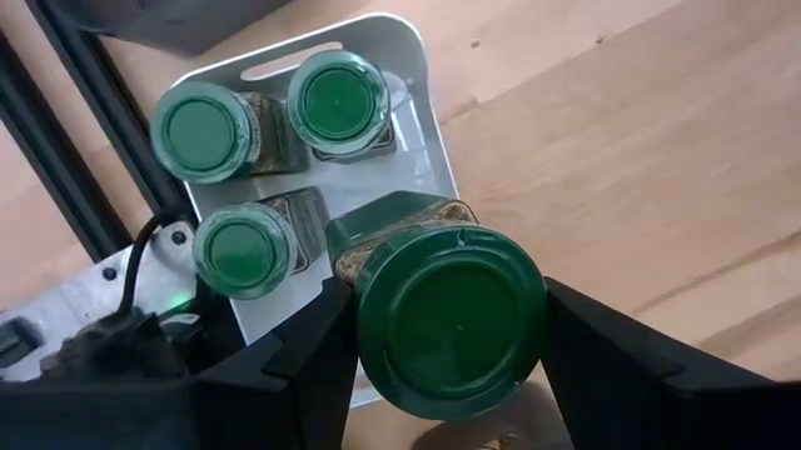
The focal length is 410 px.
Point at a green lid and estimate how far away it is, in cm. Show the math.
Position in the image: (452, 318)
Edges: (357, 319), (546, 319)
Apparent span = 546 - 357 = 189 px
Real span ~ 4.3 cm
Depth = focal length * real span / apparent span = 410 * 4.3 / 189 = 9.3 cm
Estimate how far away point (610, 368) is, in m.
0.069
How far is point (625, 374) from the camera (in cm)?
6.5
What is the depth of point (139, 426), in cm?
3.7
